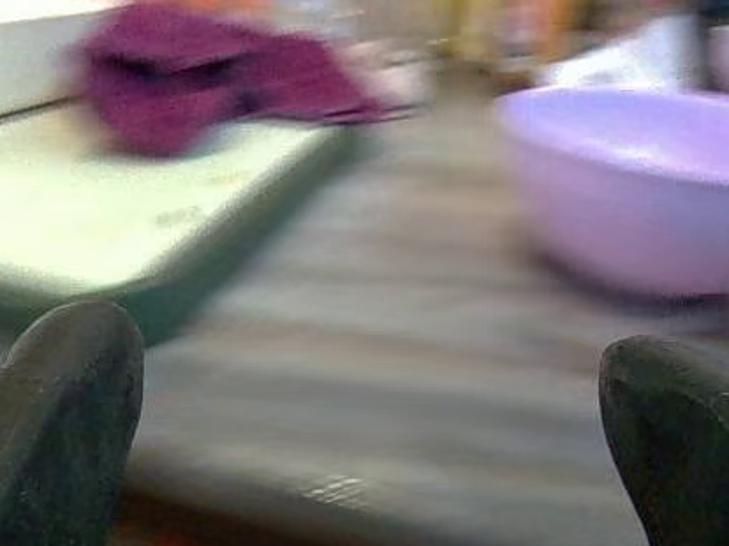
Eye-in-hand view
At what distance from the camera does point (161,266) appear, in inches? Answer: 9.9in, roughly.
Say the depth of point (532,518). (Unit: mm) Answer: Roughly 183mm.
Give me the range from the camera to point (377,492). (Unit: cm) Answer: 18.9cm.
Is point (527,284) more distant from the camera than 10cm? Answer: Yes
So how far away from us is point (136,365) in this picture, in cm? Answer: Approximately 9.6cm.
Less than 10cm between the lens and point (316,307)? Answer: No
